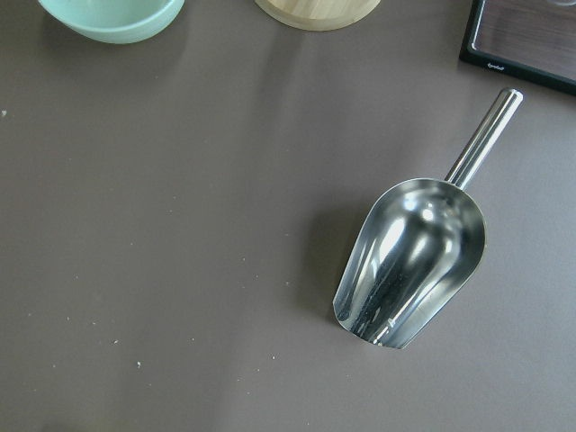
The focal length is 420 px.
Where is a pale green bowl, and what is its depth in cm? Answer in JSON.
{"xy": [142, 22], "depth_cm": 33.2}
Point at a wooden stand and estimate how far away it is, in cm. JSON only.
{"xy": [301, 13], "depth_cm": 39.0}
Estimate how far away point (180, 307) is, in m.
0.358
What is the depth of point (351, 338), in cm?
36.1
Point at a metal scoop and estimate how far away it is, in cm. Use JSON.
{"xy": [418, 247], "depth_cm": 35.3}
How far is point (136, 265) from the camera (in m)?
0.361
